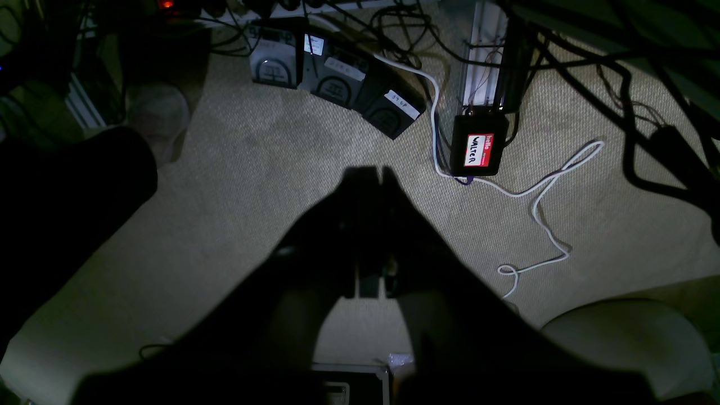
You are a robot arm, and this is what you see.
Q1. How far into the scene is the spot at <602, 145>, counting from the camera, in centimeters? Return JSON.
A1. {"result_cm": 65.6}

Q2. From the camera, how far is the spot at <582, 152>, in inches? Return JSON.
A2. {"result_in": 26.2}

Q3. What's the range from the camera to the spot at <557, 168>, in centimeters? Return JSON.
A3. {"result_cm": 69.7}

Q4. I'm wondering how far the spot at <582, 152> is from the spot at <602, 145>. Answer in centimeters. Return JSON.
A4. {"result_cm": 4.2}

